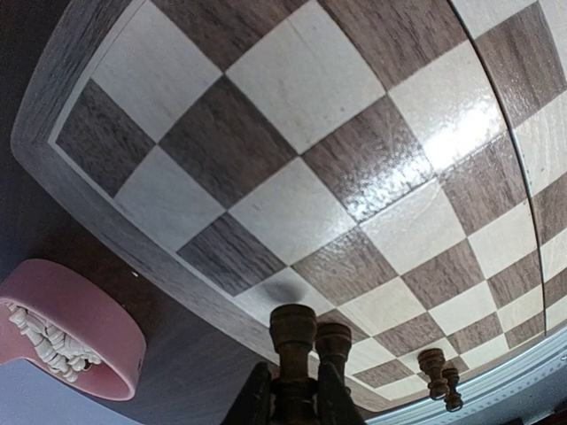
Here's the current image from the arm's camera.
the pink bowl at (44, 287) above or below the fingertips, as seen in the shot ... above
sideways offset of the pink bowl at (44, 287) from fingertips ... 5.8 inches to the left
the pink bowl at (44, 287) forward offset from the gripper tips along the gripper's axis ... 1.6 inches
